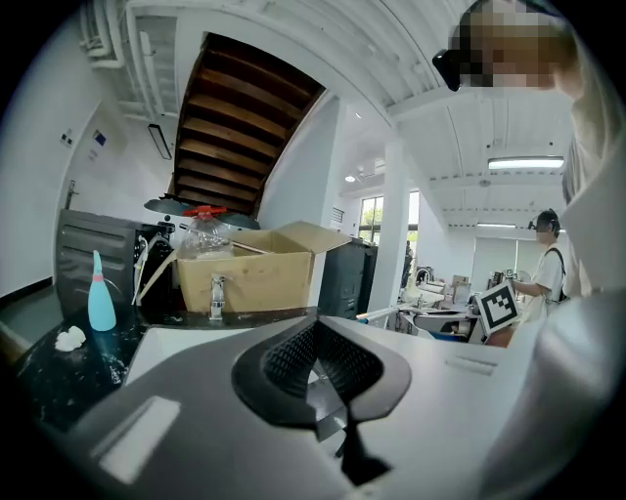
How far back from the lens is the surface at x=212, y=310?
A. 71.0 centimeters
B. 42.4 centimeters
B. 42.4 centimeters
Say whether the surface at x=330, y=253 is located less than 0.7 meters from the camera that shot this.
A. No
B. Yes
A. No
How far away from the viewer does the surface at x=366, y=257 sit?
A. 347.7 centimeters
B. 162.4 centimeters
B. 162.4 centimeters
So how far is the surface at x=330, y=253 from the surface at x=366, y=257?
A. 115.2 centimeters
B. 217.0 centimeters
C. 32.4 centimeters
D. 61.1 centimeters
D. 61.1 centimeters
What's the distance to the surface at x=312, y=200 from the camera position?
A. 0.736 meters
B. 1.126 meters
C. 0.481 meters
B. 1.126 meters
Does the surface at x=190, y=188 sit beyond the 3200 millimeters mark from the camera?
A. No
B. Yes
A. No
